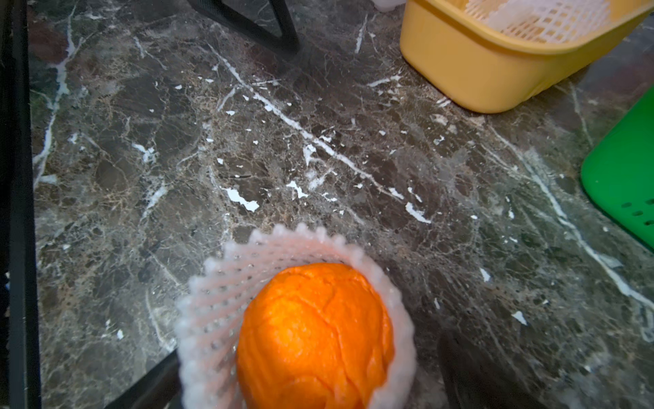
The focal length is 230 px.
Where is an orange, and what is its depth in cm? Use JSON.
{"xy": [314, 337], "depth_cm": 7.9}
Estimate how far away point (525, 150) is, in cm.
20.3
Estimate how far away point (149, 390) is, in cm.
6.3
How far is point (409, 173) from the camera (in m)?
0.191
